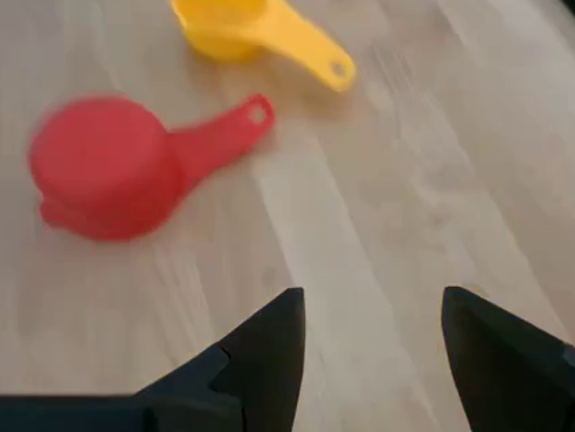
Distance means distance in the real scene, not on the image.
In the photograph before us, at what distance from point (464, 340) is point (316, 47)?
0.24 meters

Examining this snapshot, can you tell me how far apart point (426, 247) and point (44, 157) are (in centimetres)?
21.0

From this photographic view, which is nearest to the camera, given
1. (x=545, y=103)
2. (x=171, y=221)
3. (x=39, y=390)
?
(x=39, y=390)

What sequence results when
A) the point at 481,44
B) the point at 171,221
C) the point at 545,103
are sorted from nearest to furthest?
1. the point at 171,221
2. the point at 545,103
3. the point at 481,44

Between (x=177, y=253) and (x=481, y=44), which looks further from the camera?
(x=481, y=44)

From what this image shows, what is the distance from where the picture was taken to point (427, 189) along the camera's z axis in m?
0.28

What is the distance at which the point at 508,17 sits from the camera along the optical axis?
1.150ft

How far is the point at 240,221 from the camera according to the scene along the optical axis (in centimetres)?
26.4

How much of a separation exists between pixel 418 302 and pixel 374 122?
12.6 centimetres

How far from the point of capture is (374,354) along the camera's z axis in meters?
0.23

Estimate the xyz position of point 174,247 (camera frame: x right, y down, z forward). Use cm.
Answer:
(-6.3, 1.8, 25.6)

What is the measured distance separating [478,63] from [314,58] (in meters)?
0.13

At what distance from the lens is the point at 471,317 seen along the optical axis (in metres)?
0.08

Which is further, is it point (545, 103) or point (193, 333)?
point (545, 103)

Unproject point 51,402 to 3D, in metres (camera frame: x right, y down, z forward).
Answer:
(-0.019, 0.015, 0.037)

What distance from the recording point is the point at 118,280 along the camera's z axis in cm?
24.7

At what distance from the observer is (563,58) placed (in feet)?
1.09

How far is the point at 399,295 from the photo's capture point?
0.803ft

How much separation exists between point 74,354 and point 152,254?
0.06m

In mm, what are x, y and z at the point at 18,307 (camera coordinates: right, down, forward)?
(-138, 48, 239)

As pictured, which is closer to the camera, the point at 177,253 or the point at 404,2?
the point at 177,253

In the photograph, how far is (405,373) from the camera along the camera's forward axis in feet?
0.74

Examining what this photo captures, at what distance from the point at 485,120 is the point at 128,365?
0.892ft
